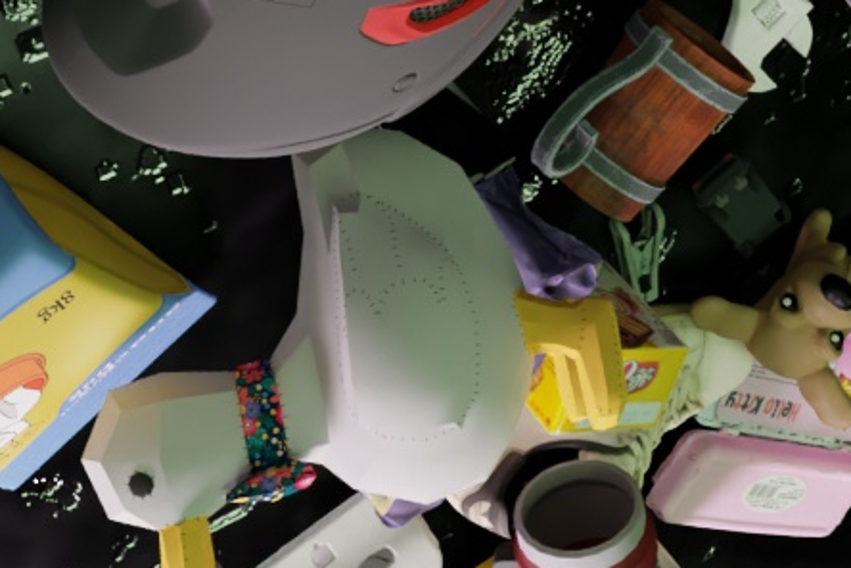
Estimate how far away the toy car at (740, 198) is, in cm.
114.4
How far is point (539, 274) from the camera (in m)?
1.008
